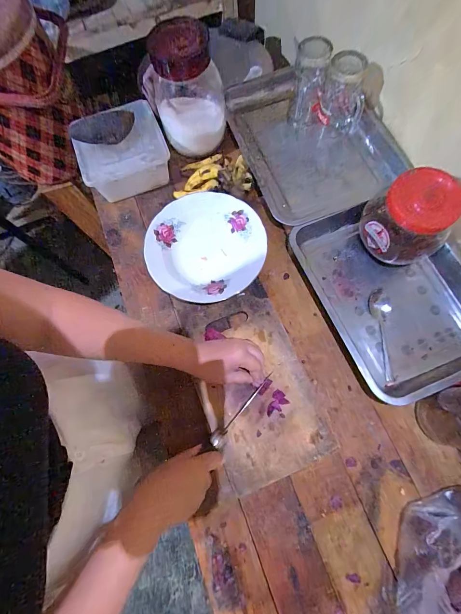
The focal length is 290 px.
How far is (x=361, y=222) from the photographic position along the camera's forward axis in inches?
20.70

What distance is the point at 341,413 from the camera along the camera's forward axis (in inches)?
18.80

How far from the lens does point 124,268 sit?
0.57 metres

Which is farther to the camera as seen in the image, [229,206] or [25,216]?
[25,216]

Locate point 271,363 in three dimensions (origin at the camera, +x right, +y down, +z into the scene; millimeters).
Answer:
(69, 95, 493)

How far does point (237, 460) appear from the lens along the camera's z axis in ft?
1.48

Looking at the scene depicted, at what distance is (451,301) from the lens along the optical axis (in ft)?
1.68

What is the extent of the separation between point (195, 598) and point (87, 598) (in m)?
1.02

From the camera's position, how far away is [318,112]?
0.61m

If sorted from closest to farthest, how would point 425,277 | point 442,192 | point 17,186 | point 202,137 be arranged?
1. point 442,192
2. point 425,277
3. point 202,137
4. point 17,186

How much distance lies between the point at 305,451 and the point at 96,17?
3.747 feet

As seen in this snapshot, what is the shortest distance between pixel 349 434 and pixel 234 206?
0.45m

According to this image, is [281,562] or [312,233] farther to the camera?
[312,233]

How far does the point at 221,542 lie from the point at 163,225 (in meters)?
0.53

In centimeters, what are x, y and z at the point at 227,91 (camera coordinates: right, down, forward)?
(-0.7, -46.8, 63.1)

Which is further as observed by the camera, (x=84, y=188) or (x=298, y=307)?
(x=84, y=188)

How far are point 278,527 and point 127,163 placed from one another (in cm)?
66.9

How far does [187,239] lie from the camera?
565 millimetres

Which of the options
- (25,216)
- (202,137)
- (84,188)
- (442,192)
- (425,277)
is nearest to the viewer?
(442,192)

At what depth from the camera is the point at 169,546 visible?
3.419 ft

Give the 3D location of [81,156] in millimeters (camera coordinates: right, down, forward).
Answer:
(-272, -274, 531)

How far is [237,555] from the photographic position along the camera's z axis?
1.414ft

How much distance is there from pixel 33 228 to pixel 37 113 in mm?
799
